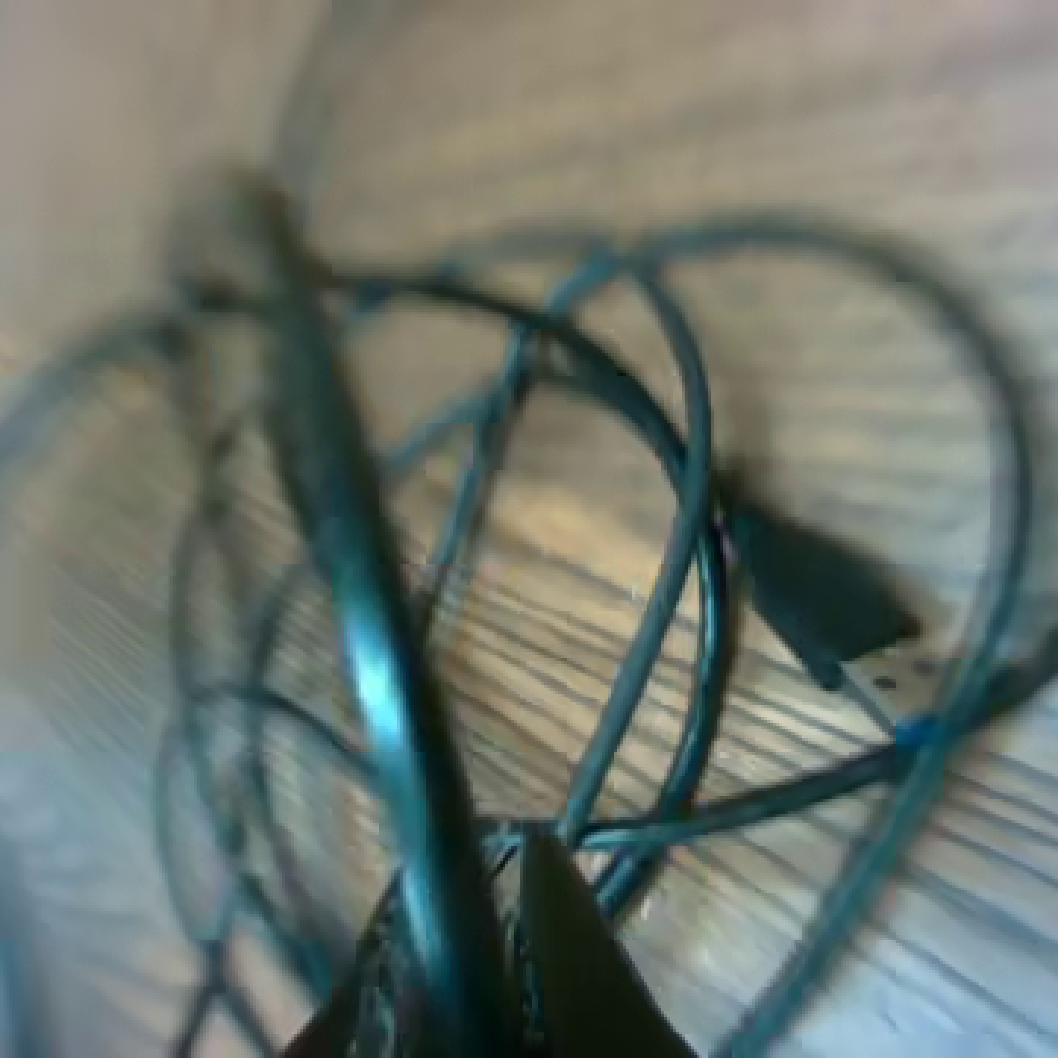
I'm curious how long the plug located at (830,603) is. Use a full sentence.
The span of the plug located at (830,603) along its longest direction is 4.6 centimetres.
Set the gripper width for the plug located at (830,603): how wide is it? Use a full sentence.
The plug located at (830,603) is roughly 2.0 centimetres across.
